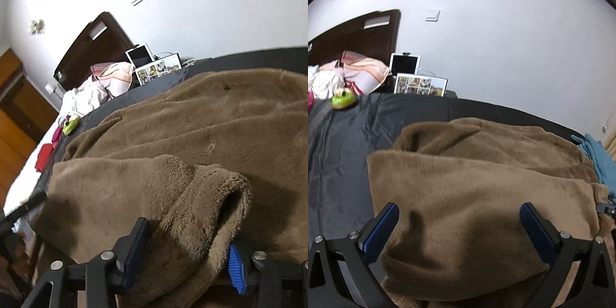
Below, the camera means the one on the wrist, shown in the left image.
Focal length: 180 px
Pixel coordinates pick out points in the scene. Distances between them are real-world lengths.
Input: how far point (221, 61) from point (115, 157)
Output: approximately 30.4cm
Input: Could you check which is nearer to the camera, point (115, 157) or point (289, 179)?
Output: point (289, 179)
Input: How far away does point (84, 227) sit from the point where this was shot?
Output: approximately 19.4cm
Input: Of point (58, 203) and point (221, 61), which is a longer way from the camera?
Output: point (221, 61)
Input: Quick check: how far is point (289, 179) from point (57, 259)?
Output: approximately 32.1cm
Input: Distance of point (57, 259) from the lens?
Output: approximately 21.7cm
